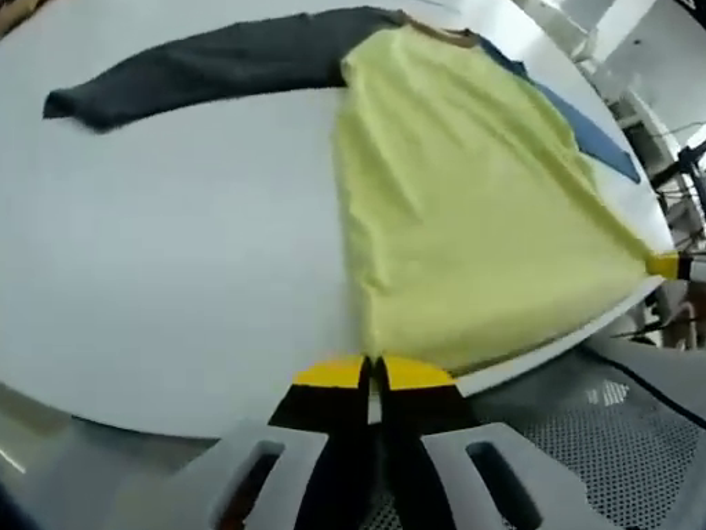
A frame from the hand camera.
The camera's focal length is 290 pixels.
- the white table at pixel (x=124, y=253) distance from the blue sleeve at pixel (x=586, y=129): 59.1 centimetres
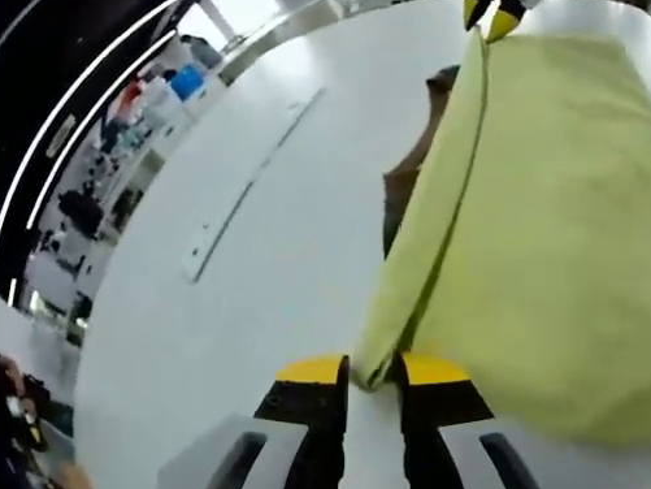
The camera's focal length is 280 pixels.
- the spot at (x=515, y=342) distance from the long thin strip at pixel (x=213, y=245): 27.6 centimetres
